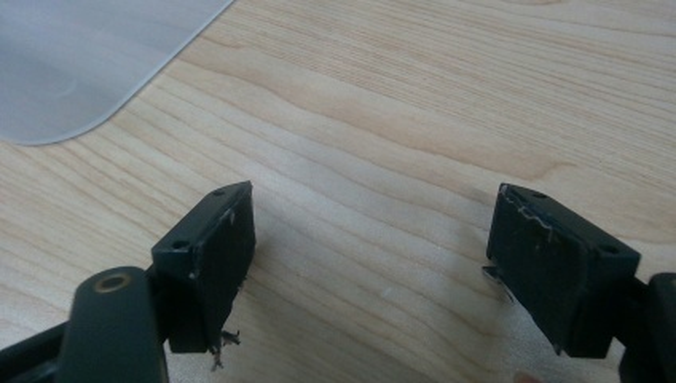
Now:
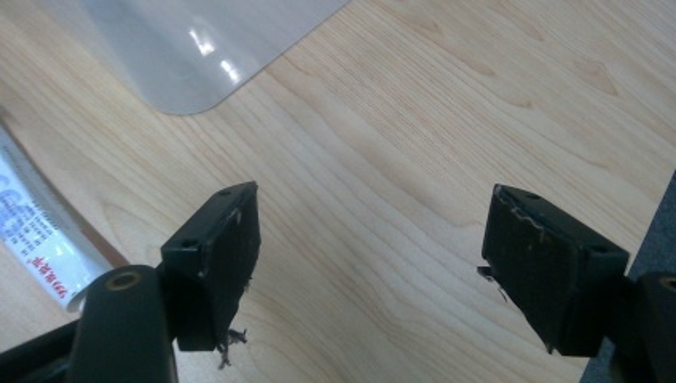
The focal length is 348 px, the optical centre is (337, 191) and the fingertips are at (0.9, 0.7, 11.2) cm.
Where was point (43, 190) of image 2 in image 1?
out of view
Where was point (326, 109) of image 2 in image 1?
[273, 79]
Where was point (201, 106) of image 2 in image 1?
[90, 123]
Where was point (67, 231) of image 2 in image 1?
out of view
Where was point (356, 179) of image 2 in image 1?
[343, 155]
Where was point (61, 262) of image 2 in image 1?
out of view
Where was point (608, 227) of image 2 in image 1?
out of view
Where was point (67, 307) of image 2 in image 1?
out of view
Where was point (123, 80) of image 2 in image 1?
out of view
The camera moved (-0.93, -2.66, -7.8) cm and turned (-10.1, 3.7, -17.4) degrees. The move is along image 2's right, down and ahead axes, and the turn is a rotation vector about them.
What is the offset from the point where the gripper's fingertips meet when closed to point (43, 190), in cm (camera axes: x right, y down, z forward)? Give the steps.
Match in image 1: out of view, so can't triangulate
Estimated depth ≈ 15.7 cm
Right of the camera = (x − centre x) × depth ÷ focal length = (43 − 337) × 15.7 ÷ 348 = -13.3 cm
Down from the camera = (y − centre y) × depth ÷ focal length = (190 − 191) × 15.7 ÷ 348 = 0.0 cm
From the fingertips = (right, down, depth) − fingertips = (-13.3, 0.0, 15.7) − (0.9, 0.7, 11.2) = (-14.2, -0.7, 4.5) cm
If I closed now, would that point be between the fingertips? no
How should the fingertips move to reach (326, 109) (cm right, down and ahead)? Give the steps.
Match in image 1: (273, 79)
Lens distortion: small
Without the rotation = (273, 79) rotated by (10.1, -3.7, 17.4) degrees = (293, -14)
Disparity in y = -14 − 109 = -123 px
Pixels from centre = -14 − 191 = -205 px
Depth = (focal length × move down − pixels from centre × move ahead) ÷ disparity = (348 × (-2.66) − (-205) × (-7.8)) ÷ (-123) = (-925.68 − 1599) ÷ (-123) = -2524.68 ÷ (-123) = 20.5 cm
Right of the camera = (x − centre x) × depth ÷ focal length = (326 − 337) × 20.5 ÷ 348 = -0.6 cm
Down from the camera = (y − centre y) × depth ÷ focal length = (109 − 191) × 20.5 ÷ 348 = -4.8 cm
From the fingertips = (right, down, depth) − fingertips = (-0.6, -4.8, 20.5) − (0.9, 0.7, 11.2) = (-1.5, -5.5, 9.3) cm
If I closed now, would that point be between the fingertips? no
